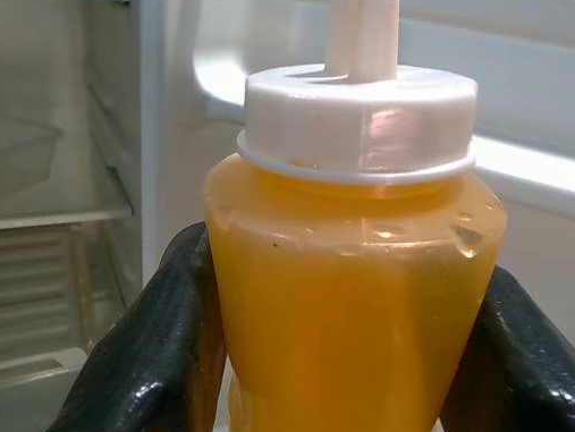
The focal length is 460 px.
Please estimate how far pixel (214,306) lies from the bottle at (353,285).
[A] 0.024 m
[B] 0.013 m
[A] 0.024 m
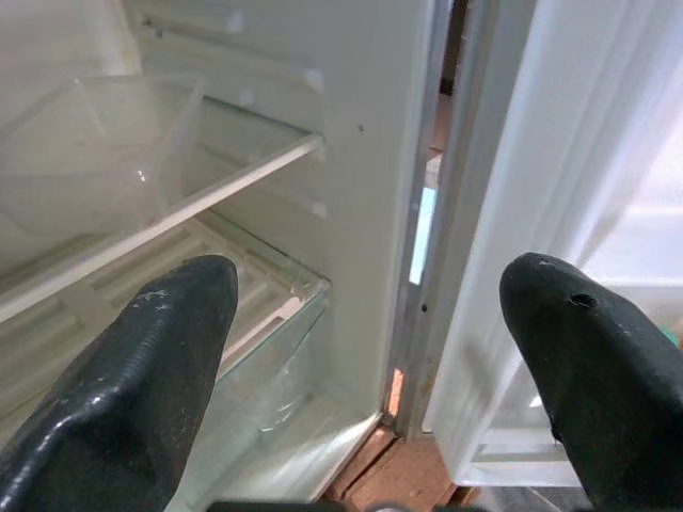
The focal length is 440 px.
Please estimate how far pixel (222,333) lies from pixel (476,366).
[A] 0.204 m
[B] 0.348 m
[B] 0.348 m
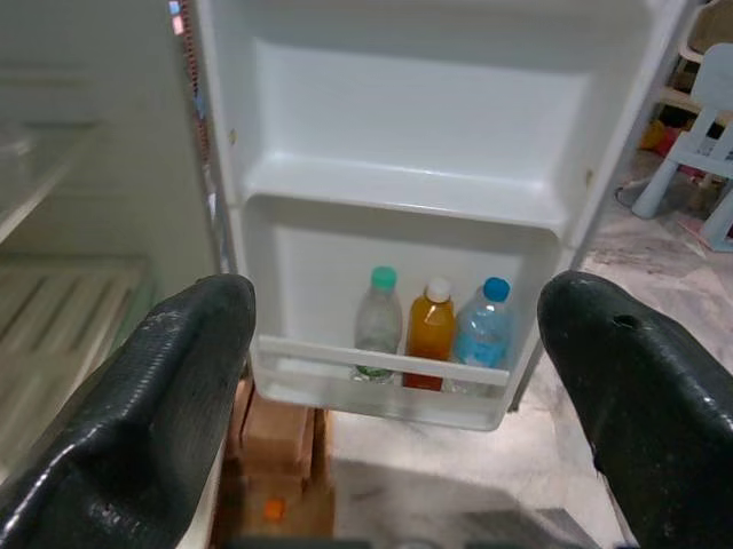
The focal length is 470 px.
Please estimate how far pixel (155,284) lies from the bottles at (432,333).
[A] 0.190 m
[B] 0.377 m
[B] 0.377 m
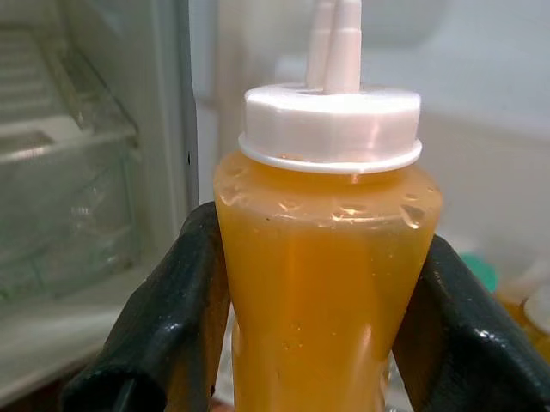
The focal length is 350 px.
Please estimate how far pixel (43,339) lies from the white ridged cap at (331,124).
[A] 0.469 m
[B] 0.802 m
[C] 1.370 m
[A] 0.469 m
